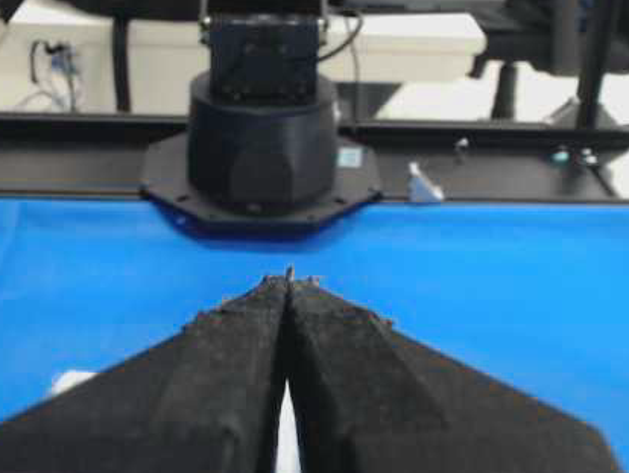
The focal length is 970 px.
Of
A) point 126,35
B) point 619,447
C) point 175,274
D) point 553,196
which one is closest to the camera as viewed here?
point 619,447

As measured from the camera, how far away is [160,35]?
1.511 metres

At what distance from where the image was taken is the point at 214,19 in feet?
2.437

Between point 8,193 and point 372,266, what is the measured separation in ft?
1.080

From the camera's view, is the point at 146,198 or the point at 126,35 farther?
the point at 126,35

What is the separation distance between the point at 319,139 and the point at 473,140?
239 millimetres

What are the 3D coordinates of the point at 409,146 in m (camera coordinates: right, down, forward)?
(0.093, -0.088, 0.966)

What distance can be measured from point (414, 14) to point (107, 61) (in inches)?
20.05

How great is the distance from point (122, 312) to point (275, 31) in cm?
24.5

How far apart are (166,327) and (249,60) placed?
22.7cm

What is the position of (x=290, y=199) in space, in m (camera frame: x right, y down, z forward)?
(-0.020, -0.030, 0.803)

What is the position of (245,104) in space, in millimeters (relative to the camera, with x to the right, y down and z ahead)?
(-55, -105, 771)

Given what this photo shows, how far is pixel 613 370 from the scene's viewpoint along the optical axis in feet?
2.139

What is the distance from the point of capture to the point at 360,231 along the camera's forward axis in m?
0.803

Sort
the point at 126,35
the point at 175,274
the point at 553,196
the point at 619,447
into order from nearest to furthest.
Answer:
the point at 619,447 → the point at 175,274 → the point at 553,196 → the point at 126,35

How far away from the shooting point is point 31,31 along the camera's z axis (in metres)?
1.494

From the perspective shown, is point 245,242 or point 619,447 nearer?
point 619,447

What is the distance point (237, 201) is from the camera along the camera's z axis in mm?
799

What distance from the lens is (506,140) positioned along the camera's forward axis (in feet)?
3.222

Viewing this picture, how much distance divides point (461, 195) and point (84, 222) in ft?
1.090

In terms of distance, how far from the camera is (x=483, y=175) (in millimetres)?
916

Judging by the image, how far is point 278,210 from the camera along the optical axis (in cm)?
79.6

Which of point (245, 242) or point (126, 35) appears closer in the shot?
point (245, 242)
